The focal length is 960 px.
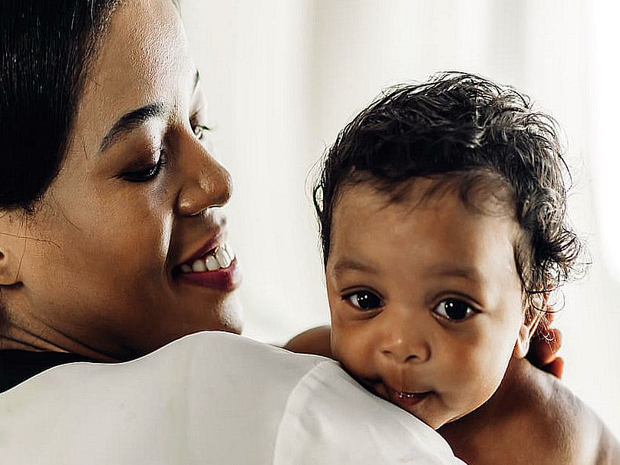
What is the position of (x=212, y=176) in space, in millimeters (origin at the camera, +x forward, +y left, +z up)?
(727, 72, 42)

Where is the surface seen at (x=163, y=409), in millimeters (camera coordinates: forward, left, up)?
(575, 88, -106)

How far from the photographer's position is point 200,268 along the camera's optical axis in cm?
77

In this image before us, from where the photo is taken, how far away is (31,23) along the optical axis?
2.22 feet

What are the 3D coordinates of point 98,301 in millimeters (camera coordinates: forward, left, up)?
(732, 159, -52)

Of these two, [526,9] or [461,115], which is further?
[526,9]

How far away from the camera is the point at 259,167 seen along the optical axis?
1254 millimetres

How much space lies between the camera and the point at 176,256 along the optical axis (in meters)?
0.75

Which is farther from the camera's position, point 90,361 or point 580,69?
point 580,69

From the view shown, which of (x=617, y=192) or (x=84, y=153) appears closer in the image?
(x=84, y=153)

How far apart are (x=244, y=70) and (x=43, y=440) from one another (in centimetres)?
71

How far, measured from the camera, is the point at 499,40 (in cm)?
122

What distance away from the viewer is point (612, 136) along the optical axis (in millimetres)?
1369

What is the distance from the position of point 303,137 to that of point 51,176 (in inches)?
21.1

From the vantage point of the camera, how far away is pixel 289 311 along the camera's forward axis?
3.94 ft

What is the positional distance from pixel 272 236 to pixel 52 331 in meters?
0.50

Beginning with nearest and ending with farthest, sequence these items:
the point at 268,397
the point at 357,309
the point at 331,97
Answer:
the point at 268,397 → the point at 357,309 → the point at 331,97

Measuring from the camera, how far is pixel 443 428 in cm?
77

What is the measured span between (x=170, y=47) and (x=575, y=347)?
0.89 m

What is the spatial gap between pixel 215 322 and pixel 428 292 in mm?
206

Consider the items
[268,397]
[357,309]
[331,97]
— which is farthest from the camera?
[331,97]

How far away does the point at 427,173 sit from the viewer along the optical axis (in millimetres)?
642

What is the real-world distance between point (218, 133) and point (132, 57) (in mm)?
601
